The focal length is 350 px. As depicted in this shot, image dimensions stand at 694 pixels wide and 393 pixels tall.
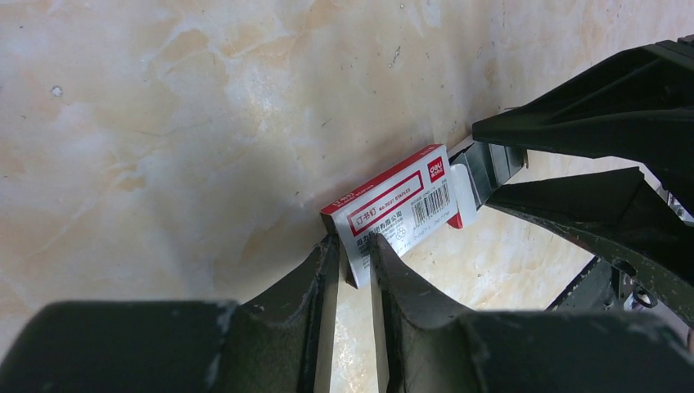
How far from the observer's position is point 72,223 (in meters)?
0.098

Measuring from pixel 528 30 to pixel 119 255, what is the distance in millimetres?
238

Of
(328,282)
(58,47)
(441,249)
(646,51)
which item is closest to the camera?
(58,47)

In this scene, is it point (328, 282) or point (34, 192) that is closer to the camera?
point (34, 192)

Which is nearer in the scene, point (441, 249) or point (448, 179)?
point (448, 179)

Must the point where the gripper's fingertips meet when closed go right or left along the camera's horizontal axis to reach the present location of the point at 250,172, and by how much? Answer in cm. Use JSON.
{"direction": "left", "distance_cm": 3.6}

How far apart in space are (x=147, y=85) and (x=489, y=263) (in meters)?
0.214

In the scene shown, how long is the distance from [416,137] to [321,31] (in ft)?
0.222

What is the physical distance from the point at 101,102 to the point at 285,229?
0.235ft

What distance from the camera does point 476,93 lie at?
19.3 cm

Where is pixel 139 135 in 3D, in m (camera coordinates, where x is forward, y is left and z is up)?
(0.104, 0.063, 0.018)

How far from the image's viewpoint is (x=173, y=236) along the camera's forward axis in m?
0.115

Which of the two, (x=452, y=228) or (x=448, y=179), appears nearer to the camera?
(x=448, y=179)

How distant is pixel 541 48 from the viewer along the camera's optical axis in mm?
224

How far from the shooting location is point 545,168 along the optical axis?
0.256 meters

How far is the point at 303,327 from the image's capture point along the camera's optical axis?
0.241 feet

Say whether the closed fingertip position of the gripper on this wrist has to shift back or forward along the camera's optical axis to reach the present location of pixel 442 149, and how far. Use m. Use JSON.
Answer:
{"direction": "forward", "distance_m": 0.018}

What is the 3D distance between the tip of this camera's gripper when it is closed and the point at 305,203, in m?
0.026

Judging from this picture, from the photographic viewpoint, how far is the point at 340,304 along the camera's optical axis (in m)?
0.162

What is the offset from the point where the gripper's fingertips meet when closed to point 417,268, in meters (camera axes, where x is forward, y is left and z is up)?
(0.042, -0.035, -0.020)

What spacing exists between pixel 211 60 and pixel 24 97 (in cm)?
4.8

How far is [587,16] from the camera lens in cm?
25.3

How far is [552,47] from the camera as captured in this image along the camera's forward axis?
23.2 cm

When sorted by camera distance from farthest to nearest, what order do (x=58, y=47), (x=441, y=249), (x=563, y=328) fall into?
1. (x=441, y=249)
2. (x=58, y=47)
3. (x=563, y=328)

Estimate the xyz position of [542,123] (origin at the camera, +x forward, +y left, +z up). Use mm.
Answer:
(159, -86, 33)

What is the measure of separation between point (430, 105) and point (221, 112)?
102 mm

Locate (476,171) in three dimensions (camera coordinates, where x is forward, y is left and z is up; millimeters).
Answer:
(190, -67, 13)
